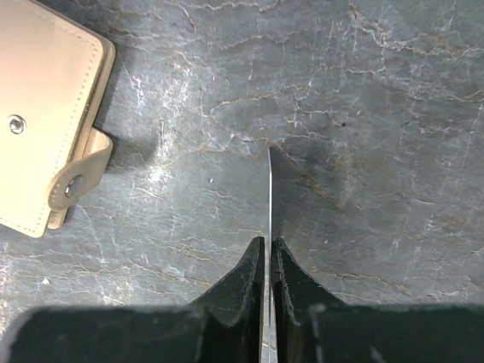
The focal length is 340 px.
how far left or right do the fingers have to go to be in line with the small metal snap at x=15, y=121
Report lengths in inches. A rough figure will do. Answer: Left: 4 in.
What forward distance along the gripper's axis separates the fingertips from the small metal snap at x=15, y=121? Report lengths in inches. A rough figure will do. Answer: 2 in.
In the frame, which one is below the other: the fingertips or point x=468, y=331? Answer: Point x=468, y=331.
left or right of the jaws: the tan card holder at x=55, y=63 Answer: Left.
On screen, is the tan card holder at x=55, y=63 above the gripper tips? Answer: Yes.
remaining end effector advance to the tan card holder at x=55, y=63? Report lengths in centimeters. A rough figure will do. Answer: 6 cm.
